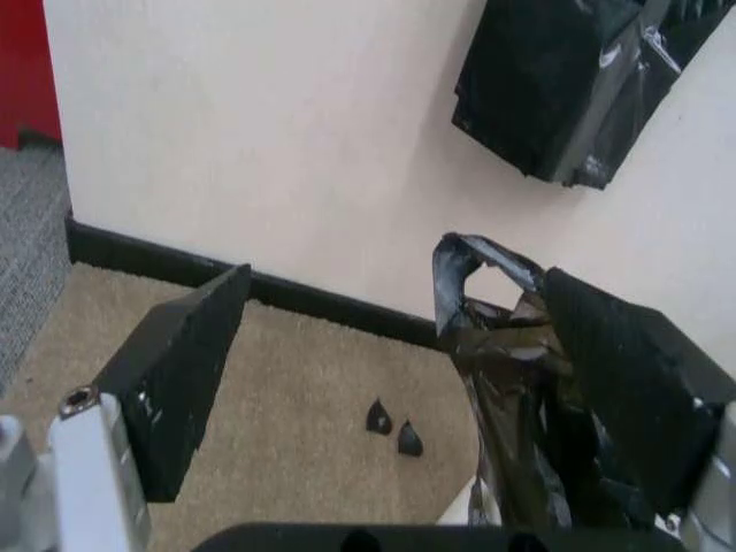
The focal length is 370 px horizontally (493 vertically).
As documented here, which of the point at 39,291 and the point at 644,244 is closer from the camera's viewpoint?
the point at 39,291

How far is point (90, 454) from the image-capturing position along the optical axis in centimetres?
6.1

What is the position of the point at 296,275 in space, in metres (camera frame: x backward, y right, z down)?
(-0.627, -0.121, -0.002)

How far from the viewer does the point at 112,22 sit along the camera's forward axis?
0.400m

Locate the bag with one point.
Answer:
[506, 380]

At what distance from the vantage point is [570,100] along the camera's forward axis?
386 mm

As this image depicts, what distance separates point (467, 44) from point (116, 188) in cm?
49.2

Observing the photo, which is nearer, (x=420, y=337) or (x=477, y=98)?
(x=477, y=98)

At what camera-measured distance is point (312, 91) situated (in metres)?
0.457

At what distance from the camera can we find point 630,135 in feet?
1.610

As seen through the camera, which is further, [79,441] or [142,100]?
[142,100]

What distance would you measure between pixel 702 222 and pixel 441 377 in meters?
0.485

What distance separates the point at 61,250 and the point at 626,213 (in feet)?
2.944

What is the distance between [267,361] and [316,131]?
284mm

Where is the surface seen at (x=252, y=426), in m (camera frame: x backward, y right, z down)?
(-0.531, -0.166, 0.161)

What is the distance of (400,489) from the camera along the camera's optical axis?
22.43 inches

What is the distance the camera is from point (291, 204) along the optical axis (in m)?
0.547

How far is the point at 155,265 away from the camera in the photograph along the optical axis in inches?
22.84
